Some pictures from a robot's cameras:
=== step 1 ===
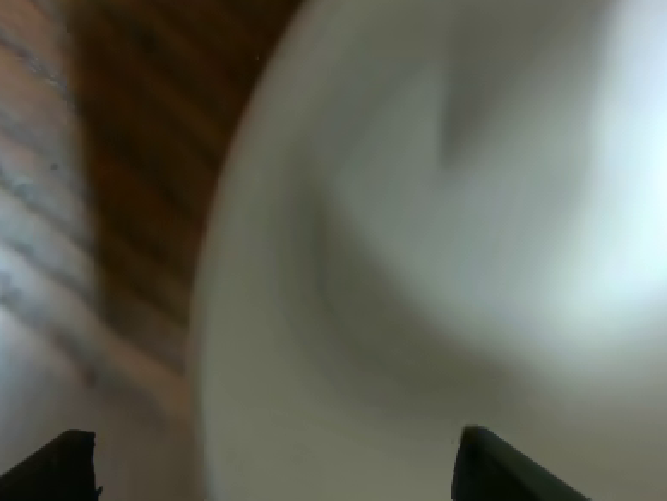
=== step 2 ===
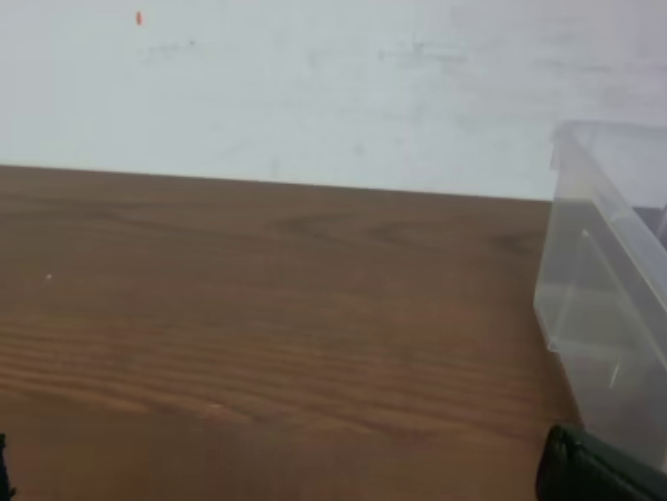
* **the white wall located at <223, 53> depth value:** 0.552 m
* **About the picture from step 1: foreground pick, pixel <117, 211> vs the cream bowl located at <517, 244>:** pixel <117, 211>
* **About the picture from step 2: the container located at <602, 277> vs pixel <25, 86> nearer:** the container located at <602, 277>
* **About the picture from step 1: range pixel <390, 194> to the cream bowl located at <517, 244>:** 0.036 m
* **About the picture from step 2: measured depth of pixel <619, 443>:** 0.289 m
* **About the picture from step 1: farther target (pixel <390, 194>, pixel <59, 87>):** pixel <390, 194>
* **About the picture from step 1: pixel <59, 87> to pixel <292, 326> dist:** 0.073 m
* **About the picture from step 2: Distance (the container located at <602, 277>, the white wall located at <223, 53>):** 0.409 m
